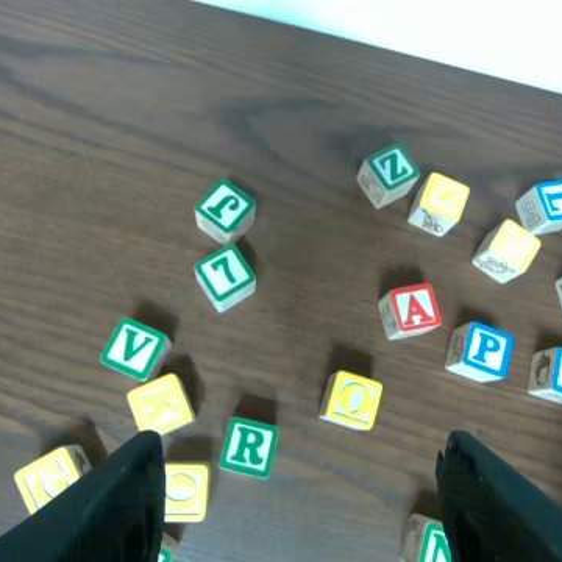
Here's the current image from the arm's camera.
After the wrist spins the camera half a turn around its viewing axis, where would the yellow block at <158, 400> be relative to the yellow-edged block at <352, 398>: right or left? right
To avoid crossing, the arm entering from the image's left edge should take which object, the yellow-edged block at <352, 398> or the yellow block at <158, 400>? the yellow block
